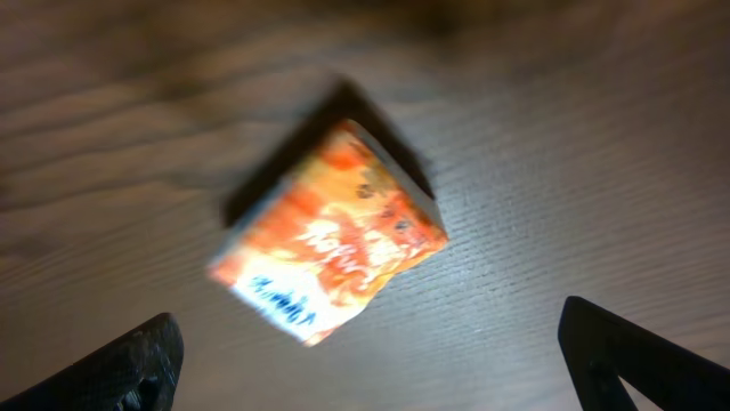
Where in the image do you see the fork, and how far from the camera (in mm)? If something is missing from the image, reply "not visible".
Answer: not visible
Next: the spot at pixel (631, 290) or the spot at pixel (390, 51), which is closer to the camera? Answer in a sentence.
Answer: In the depth comparison of the spot at pixel (631, 290) and the spot at pixel (390, 51), the closer one is the spot at pixel (390, 51).
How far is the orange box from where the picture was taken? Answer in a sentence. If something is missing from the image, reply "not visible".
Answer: In camera coordinates, the orange box has a depth of 122 millimeters.
